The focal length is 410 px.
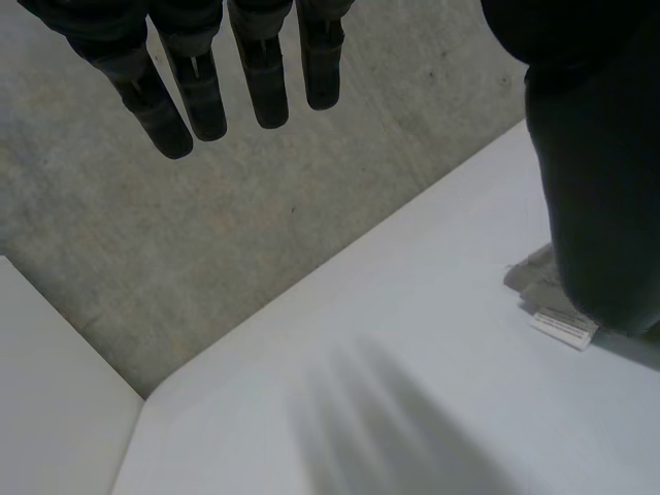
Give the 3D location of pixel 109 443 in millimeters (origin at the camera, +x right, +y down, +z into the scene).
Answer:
(-260, 228, 472)

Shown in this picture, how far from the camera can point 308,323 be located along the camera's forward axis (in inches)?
19.09

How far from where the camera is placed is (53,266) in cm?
56.1

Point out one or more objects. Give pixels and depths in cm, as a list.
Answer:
- small white label [562, 326]: 24.8 cm

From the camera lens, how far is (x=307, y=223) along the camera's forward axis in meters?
0.639

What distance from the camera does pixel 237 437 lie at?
0.363 metres

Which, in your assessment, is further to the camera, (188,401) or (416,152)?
(416,152)

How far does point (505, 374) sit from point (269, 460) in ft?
0.612

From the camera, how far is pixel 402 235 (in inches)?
21.71

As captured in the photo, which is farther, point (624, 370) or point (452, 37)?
point (452, 37)

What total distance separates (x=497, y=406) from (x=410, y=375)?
0.249ft

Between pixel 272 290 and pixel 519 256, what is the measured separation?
394mm

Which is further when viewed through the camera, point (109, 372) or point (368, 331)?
point (109, 372)

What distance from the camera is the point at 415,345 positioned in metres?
0.324

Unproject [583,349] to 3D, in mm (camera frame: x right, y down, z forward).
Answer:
(142, 55, 226)

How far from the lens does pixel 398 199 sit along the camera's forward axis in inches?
26.34

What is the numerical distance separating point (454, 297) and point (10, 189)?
57.5 centimetres

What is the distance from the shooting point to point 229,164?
0.595m
